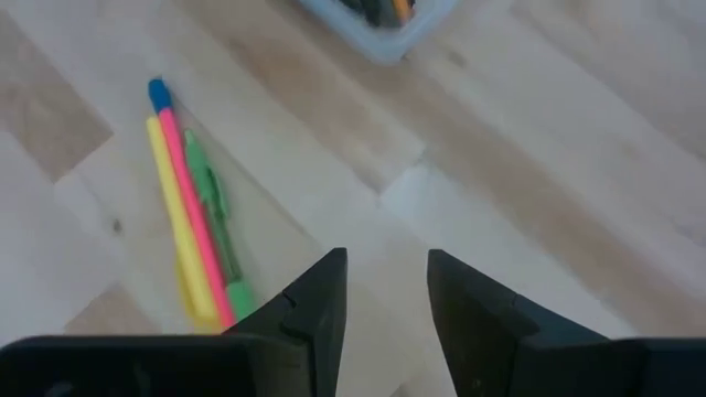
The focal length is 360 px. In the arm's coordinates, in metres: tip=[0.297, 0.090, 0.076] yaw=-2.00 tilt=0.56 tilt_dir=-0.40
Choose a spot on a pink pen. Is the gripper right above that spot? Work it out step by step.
Pink pen: at (160, 97)
Where the gripper would land: (375, 266)
Offset right in the picture ≈ -0.133 m
Offset up in the picture ≈ 0.102 m
Picture right, in the arm's axes = (cos(yaw), sin(yaw)) = (cos(-2.00), sin(-2.00)) = (-0.416, -0.909)
Picture up, in the arm's axes = (-sin(yaw), cos(yaw)) = (0.909, -0.416)
Move = offset right × picture right + offset up × picture up = -0.133 × (-0.416, -0.909) + 0.102 × (0.909, -0.416) = (0.148, 0.078) m
Target = tip + move = (0.297, 0.090) + (0.148, 0.078) = (0.445, 0.168) m
Distance to move = √(0.148² + 0.078²) = 0.167 m
Lined up (within 0.02 m)? 0.167 ≥ 0.02, so no
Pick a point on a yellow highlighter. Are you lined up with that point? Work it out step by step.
Yellow highlighter: at (202, 303)
Where the gripper would land: (375, 266)
Offset right in the picture ≈ -0.093 m
Offset up in the picture ≈ -0.021 m
Picture right, in the arm's axes = (cos(yaw), sin(yaw)) = (cos(-2.00), sin(-2.00)) = (-0.416, -0.909)
Picture up, in the arm's axes = (-sin(yaw), cos(yaw)) = (0.909, -0.416)
Move = offset right × picture right + offset up × picture up = -0.093 × (-0.416, -0.909) + (-0.021) × (0.909, -0.416) = (0.020, 0.093) m
Target = tip + move = (0.297, 0.090) + (0.020, 0.093) = (0.317, 0.183) m
Distance to move = √(0.020² + 0.093²) = 0.095 m
Lined up (within 0.02 m)? 0.095 ≥ 0.02, so no
